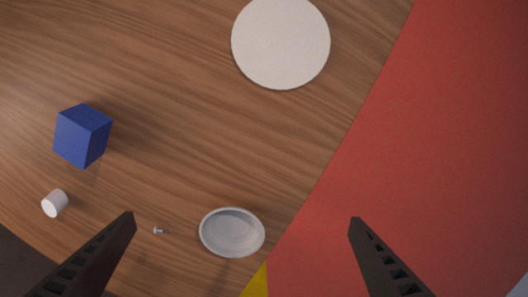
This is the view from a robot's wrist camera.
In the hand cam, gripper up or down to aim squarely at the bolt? down
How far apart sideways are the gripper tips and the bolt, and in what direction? 12.3 cm to the left
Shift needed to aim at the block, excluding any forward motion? 17.3 cm to the left, then 1.0 cm up
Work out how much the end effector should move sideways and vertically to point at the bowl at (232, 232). 2.8 cm to the left, then 13.7 cm down
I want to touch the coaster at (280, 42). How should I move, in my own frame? 2.8 cm to the right, then 8.7 cm up, then 16.6 cm forward
